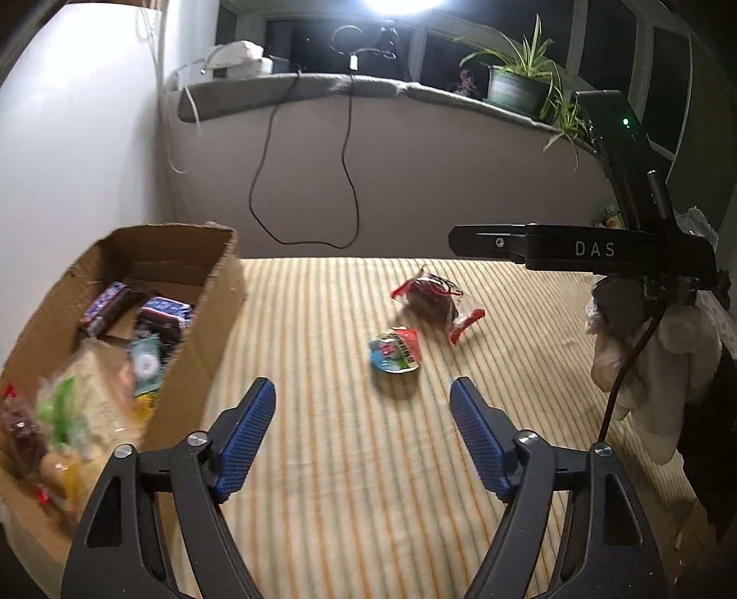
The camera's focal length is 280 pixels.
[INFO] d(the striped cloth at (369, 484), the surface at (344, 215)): 53.1 cm
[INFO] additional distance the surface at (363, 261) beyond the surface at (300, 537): 17.7 cm
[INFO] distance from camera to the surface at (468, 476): 14.9 cm
